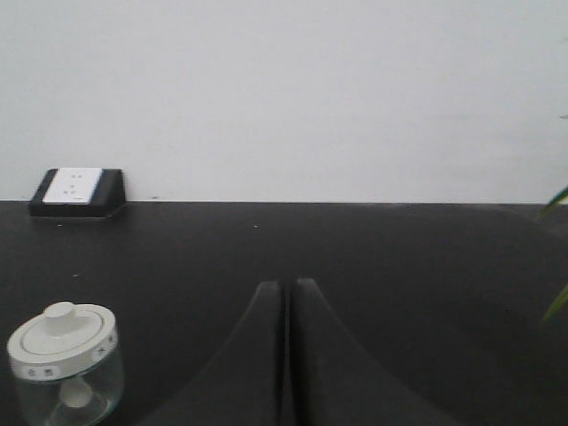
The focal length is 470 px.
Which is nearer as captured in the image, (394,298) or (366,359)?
(366,359)

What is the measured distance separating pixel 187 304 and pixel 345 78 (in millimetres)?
484

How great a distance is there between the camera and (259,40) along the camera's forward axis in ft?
2.675

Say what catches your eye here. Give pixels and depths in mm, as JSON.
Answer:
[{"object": "socket", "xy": [76, 191], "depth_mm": 882}, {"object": "jar", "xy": [66, 367], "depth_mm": 370}]

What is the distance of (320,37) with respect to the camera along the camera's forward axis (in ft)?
2.641

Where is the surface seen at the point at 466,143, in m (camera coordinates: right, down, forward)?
(0.334, -0.128, 0.860)

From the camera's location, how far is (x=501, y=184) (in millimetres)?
885

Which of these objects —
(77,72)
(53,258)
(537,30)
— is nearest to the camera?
(53,258)

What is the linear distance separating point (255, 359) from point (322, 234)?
2.272 ft

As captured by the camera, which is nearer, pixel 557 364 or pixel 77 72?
pixel 557 364

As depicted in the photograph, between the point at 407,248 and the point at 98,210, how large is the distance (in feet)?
1.801

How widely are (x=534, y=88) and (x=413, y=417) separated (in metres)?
0.895

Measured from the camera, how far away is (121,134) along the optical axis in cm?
90.6

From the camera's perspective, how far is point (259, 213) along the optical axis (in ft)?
2.843

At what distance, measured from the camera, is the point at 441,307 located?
0.571 meters

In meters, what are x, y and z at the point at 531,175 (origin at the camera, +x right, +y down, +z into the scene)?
(0.458, -0.069, 0.877)

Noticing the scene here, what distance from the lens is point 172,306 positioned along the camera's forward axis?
585 millimetres

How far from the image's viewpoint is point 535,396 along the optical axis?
0.432 metres
